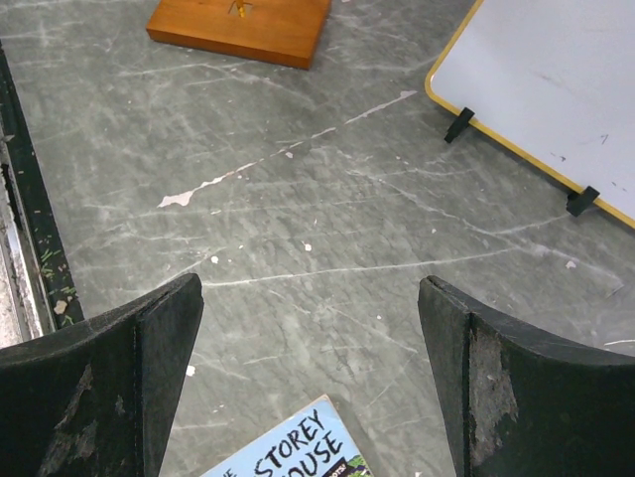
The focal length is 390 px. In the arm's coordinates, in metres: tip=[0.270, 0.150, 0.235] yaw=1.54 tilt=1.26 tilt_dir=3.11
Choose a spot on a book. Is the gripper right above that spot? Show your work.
Book: pixel (312, 444)
Where the gripper would land: (321, 346)
Offset right in the image ≈ -0.007 m
Offset up in the image ≈ -0.079 m
Image right, in the arm's axes = (cos(yaw), sin(yaw)) = (cos(1.54), sin(1.54)) = (0.031, 1.000)
Image up, in the arm's axes = (-sin(yaw), cos(yaw)) = (-1.000, 0.031)
Move = offset right * image right + offset up * image up = -0.007 * (0.031, 1.000) + (-0.079) * (-1.000, 0.031) = (0.079, -0.009) m
Target = tip + move = (0.270, 0.150) + (0.079, -0.009) = (0.349, 0.141) m
Distance to move = sqrt(0.079^2 + (-0.009)^2) = 0.080 m
Lined up (within 0.02 m)? 0.080 >= 0.02, so no
